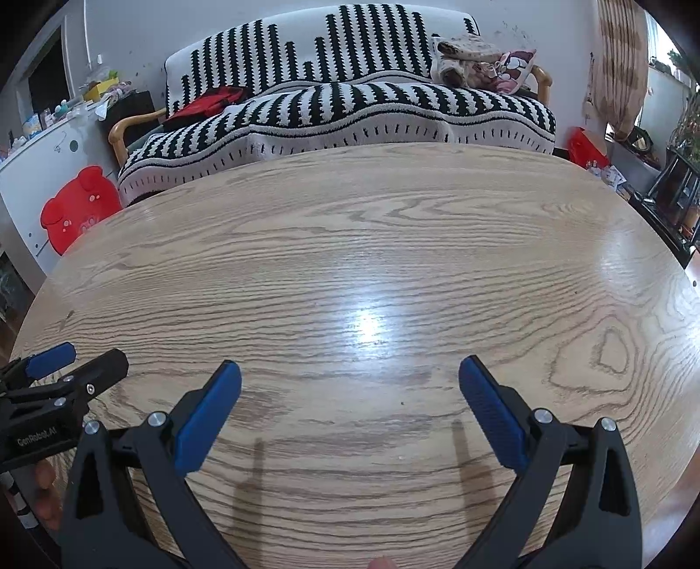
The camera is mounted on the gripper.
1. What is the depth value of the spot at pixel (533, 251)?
20.1 centimetres
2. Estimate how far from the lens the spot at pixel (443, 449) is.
11.4 centimetres
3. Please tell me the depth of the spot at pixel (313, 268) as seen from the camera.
21.0 centimetres
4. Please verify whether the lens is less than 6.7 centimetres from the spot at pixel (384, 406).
no
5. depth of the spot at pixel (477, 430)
11.7 centimetres
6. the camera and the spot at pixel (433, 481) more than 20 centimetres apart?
no
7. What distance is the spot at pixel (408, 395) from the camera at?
13.7 centimetres
